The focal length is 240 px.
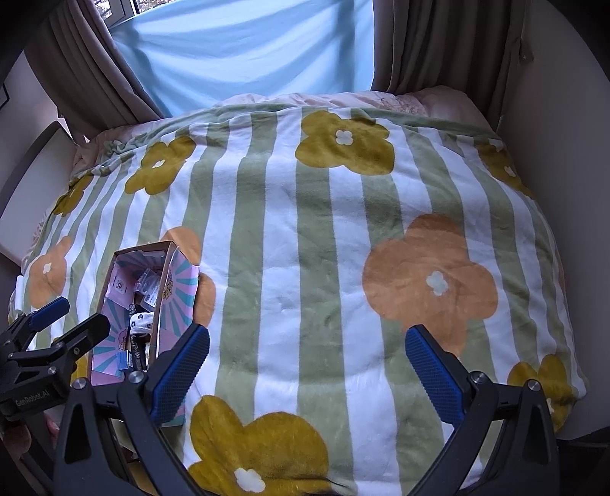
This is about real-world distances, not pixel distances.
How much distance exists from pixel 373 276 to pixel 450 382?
35.2 centimetres

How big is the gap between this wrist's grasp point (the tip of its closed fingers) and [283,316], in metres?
0.272

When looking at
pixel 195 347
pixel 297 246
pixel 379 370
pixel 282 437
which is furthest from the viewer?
pixel 297 246

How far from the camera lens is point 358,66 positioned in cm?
71.4

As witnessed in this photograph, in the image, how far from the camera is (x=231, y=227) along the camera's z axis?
0.478 meters

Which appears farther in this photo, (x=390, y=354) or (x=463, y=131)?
(x=463, y=131)

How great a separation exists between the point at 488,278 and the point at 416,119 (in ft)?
1.661

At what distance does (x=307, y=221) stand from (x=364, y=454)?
42.4 centimetres

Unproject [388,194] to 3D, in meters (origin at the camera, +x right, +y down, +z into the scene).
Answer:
(0.166, -0.132, 0.433)

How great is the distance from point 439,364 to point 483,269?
419 mm

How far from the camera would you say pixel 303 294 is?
1.340 ft

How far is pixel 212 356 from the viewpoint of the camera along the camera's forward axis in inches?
14.31

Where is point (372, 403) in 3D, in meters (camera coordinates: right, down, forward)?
(0.098, 0.210, 0.285)

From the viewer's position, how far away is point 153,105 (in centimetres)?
72.1

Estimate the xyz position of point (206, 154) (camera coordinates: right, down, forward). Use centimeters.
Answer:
(-27.9, -30.0, 57.1)

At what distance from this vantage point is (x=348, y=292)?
40.4cm

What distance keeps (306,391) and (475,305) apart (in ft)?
1.110

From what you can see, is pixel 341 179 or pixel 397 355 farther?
pixel 341 179

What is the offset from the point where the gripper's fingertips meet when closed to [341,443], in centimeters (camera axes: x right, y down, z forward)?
(4.8, 21.4, 11.5)

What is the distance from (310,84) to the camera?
0.805m

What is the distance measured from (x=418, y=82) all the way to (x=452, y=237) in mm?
658

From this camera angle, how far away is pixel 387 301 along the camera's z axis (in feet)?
1.261

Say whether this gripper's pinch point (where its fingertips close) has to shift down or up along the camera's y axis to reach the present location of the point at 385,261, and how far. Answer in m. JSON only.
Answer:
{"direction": "up", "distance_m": 0.034}

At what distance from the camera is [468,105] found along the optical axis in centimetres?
51.7

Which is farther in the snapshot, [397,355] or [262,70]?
[262,70]

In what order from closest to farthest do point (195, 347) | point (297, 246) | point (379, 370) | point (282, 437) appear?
point (195, 347) < point (282, 437) < point (379, 370) < point (297, 246)

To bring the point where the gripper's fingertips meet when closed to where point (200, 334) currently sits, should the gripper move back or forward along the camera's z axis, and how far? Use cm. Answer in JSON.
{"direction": "back", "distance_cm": 2.6}
